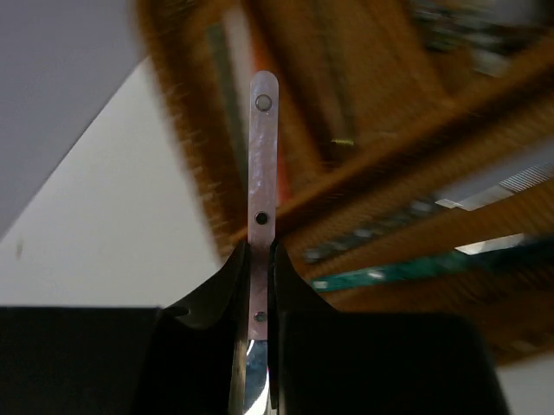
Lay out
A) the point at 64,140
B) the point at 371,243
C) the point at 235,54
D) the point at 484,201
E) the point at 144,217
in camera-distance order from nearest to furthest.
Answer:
1. the point at 484,201
2. the point at 371,243
3. the point at 235,54
4. the point at 144,217
5. the point at 64,140

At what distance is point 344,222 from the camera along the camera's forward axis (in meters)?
0.262

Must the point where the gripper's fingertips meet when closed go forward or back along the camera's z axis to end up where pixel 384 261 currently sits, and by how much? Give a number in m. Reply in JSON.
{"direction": "forward", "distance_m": 0.095}

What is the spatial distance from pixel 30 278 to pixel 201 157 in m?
0.495

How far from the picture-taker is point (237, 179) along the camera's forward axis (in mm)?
310

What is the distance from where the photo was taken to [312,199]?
0.750ft

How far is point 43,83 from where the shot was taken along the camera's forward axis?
15.19 inches

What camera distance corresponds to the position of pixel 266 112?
13.1 centimetres

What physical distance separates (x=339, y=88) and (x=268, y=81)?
154 millimetres

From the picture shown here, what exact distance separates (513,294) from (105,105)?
0.492 meters

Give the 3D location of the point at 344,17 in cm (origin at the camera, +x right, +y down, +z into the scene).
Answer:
(5.2, -15.2, 26.2)

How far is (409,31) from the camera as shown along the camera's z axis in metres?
0.232

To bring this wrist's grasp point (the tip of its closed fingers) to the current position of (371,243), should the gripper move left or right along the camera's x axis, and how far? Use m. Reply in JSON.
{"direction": "right", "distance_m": 0.076}

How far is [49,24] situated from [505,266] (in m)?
0.447

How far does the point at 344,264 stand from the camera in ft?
0.860

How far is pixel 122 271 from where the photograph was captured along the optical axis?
0.441 meters

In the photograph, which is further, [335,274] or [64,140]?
[64,140]

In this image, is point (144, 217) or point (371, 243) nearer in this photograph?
point (371, 243)

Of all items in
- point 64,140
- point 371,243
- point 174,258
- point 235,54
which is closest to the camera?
point 371,243

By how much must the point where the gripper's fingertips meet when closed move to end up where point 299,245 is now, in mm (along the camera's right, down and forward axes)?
(25, 11, 134)

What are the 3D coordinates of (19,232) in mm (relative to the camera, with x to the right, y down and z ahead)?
(-467, 35, 607)

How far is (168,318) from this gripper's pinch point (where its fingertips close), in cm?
11.0

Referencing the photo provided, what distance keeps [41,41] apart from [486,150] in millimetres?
421

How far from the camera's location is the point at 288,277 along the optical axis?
10.1cm

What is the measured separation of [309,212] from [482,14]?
6.69 inches

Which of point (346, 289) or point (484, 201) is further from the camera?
point (346, 289)

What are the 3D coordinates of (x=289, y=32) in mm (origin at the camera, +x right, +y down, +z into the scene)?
(11, -155, 289)
